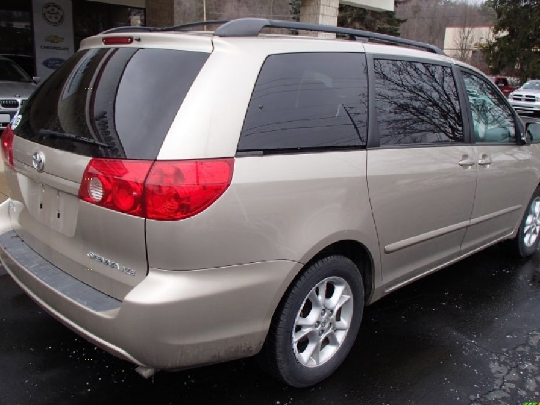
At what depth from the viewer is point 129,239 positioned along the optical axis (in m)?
2.03

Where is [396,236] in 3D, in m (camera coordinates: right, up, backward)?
(0.76, -0.20, -2.88)

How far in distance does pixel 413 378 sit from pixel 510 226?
210 centimetres

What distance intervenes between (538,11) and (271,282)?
3689cm

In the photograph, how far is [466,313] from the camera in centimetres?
362

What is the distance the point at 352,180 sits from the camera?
8.28 feet

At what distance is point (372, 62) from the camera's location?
2.82m

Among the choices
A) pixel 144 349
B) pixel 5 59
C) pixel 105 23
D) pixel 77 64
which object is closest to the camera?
pixel 144 349

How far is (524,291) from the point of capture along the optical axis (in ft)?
13.3

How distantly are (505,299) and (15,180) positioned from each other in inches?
144

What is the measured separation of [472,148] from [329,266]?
1.68 meters

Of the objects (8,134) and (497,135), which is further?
(497,135)

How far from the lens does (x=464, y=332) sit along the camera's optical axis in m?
3.34

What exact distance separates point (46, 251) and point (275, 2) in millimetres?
44478

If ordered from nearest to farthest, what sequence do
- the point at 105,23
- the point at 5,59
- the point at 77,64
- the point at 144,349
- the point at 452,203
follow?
1. the point at 144,349
2. the point at 77,64
3. the point at 452,203
4. the point at 5,59
5. the point at 105,23

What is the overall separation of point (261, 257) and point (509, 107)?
9.77 ft

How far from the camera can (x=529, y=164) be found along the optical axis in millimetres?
4186

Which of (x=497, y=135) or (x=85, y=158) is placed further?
(x=497, y=135)

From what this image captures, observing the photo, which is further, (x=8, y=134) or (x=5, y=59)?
(x=5, y=59)

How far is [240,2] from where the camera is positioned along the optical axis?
46593mm

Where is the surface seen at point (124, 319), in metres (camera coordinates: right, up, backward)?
(-0.61, -0.49, -2.02)

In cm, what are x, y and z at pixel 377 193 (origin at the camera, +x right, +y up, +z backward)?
(60, 5, -267)

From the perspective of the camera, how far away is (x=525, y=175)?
4.16 meters
